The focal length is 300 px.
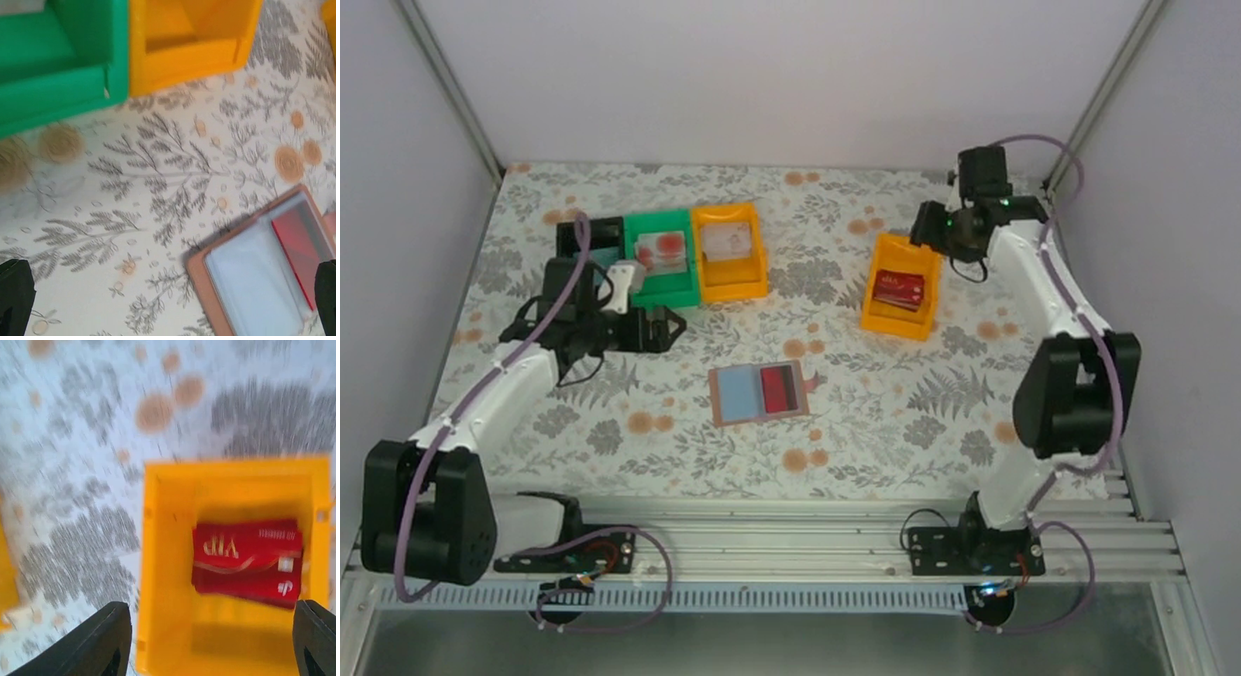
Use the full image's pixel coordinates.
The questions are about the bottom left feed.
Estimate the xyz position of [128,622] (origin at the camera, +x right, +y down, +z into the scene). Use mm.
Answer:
(-12, 36, 98)

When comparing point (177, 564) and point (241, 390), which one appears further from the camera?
point (241, 390)

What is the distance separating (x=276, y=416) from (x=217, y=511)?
0.096 meters

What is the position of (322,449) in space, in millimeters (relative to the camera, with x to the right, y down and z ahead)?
(127, -48, 232)

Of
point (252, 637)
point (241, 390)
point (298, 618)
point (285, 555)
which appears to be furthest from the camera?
point (241, 390)

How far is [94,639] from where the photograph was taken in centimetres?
7.3

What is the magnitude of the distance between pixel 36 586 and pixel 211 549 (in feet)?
0.689

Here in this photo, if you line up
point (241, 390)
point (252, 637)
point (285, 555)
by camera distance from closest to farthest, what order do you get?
point (285, 555) → point (252, 637) → point (241, 390)

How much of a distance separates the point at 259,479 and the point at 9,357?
1.183ft

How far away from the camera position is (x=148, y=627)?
0.657 feet

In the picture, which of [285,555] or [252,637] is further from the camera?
[252,637]

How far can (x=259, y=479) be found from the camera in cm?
18.6

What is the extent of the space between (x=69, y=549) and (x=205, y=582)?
6.30 inches

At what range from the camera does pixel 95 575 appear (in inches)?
12.38

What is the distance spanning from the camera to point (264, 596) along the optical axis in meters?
0.226

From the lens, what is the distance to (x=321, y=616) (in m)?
0.073

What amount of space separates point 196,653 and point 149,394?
0.247 metres

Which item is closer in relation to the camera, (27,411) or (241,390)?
(241,390)

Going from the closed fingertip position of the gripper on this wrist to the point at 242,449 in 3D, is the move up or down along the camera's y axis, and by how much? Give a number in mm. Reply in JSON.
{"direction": "up", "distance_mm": 87}

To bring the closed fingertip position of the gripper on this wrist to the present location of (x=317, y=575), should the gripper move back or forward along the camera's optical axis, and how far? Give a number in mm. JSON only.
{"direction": "forward", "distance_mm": 72}

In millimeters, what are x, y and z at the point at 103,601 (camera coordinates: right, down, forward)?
(-62, 92, 308)

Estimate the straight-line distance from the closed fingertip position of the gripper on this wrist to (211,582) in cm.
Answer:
15.2

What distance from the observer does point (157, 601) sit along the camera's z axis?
0.209 meters

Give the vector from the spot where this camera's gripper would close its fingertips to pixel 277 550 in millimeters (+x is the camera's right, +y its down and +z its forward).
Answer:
(69, -2, 128)

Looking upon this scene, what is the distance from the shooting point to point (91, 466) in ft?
1.073

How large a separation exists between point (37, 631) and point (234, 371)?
1.090 feet

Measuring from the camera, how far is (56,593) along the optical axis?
33.3cm
